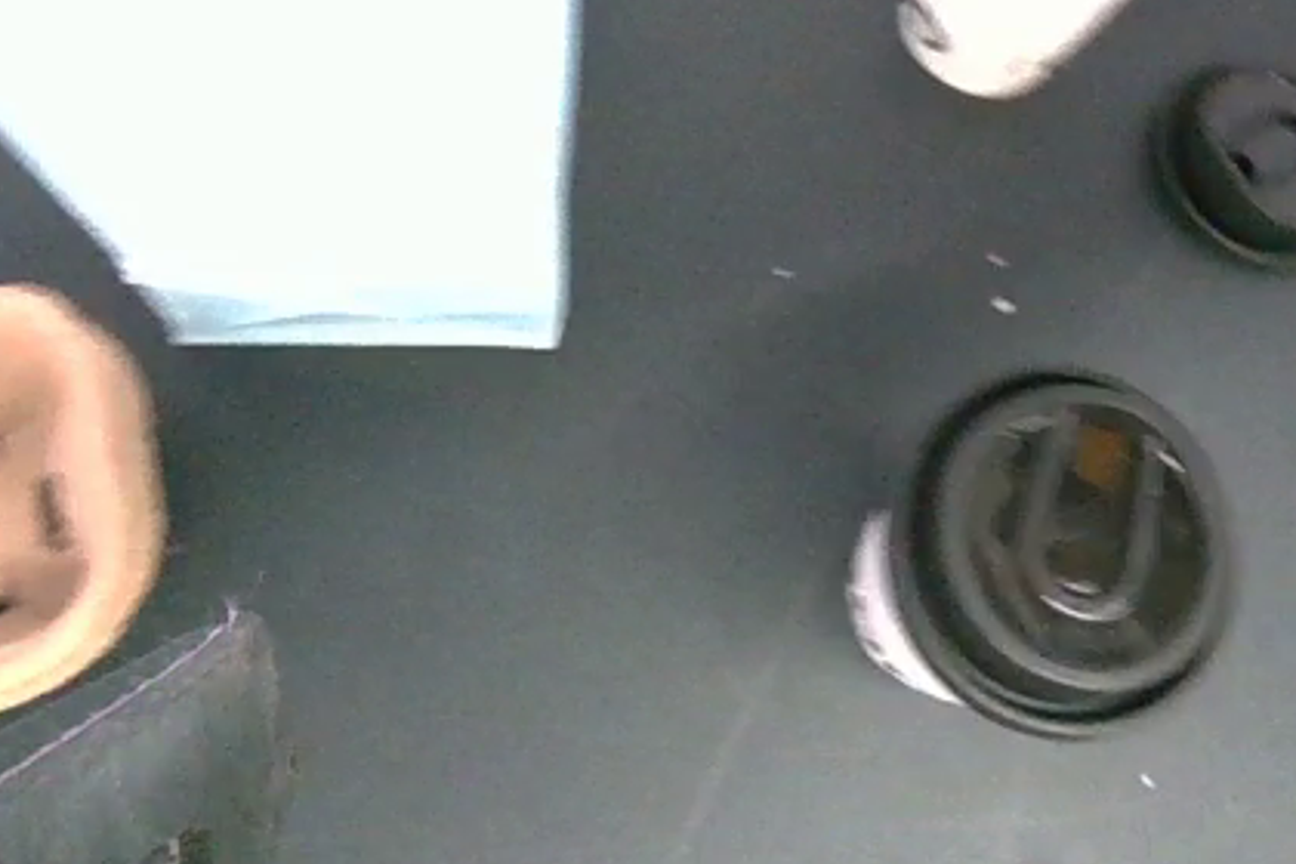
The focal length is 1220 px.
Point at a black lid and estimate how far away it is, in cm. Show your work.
Position in the image: (1059, 550)
Edges: (982, 394), (1140, 709)
Apparent span = √((1140 − 982)² + (709 − 394)²) = 352 px
Actual span ≈ 8.0 cm
Depth = focal length × actual span / apparent span = 1220 × 8.0 / 352 = 27.7 cm
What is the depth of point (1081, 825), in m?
0.375
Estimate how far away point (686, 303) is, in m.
0.409
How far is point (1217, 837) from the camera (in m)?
0.382
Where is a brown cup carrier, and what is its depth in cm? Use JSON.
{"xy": [4, 507], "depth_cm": 33.0}
